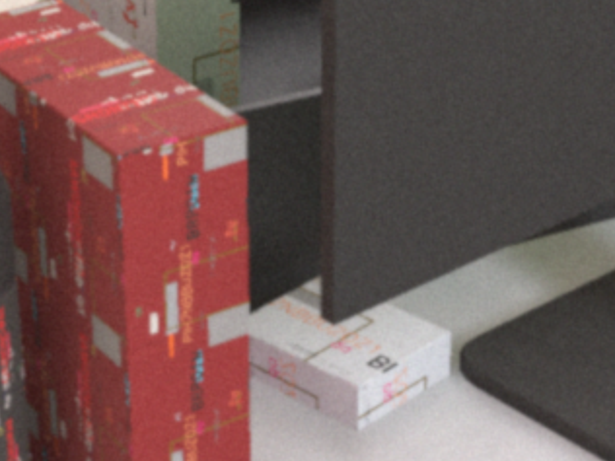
So how far away from us is point 263,423 in this picture?
A. 28.1 cm
B. 101.1 cm
C. 14.8 cm
D. 53.3 cm
B. 101.1 cm

Could you work out the distance between point 335,265 and point 156,380?
A. 8.5 cm
B. 14.3 cm
A. 8.5 cm

How far into the scene is point 109,72, counting from the camera?
A. 47.1 cm
B. 26.4 cm
C. 84.3 cm
C. 84.3 cm

Along the viewing direction, how far away is point 419,386?
A. 60.5 cm
B. 103.2 cm
B. 103.2 cm

Report the depth value at point 240,362.
A. 37.9 cm
B. 128.3 cm
C. 56.9 cm
D. 85.5 cm
D. 85.5 cm

Estimate depth: point 47,347.
A. 88.5 cm
B. 335.8 cm
C. 138.0 cm
D. 215.3 cm
A. 88.5 cm

Can you tell how far point 156,380 is from the camera?
A. 83.2 cm
B. 43.6 cm
C. 22.9 cm
D. 12.0 cm
A. 83.2 cm

